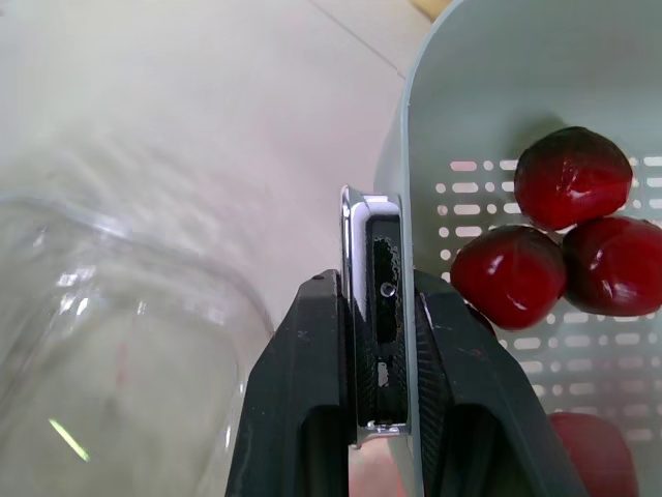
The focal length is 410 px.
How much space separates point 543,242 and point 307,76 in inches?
8.88

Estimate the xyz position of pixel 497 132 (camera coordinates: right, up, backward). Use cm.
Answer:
(5.0, 3.4, -12.2)

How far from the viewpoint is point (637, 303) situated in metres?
0.107

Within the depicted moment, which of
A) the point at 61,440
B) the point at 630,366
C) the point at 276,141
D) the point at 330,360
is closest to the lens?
the point at 330,360

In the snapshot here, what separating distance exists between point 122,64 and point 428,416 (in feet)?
0.964

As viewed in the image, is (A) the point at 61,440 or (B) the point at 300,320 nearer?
(B) the point at 300,320

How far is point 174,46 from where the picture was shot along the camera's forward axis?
278 mm

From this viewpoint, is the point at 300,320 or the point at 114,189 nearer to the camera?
the point at 300,320

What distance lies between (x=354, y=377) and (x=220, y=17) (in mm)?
301

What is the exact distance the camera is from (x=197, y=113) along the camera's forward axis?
0.264 m

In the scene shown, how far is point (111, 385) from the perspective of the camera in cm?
20.6

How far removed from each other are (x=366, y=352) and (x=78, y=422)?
19.2cm

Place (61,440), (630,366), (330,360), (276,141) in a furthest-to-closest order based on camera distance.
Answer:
(276,141) → (61,440) → (630,366) → (330,360)

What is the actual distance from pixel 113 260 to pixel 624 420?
23.6cm

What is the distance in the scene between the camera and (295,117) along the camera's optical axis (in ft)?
0.893

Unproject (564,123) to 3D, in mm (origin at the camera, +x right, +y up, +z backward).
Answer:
(71, 37, -123)

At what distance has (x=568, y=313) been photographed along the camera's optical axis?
0.126 meters

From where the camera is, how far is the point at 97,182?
24.0cm

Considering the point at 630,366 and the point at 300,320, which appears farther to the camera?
the point at 630,366

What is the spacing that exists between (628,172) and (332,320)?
95 millimetres

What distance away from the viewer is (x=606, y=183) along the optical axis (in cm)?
10.8

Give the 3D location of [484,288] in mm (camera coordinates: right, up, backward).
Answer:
(40, -11, -106)

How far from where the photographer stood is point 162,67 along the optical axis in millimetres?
271
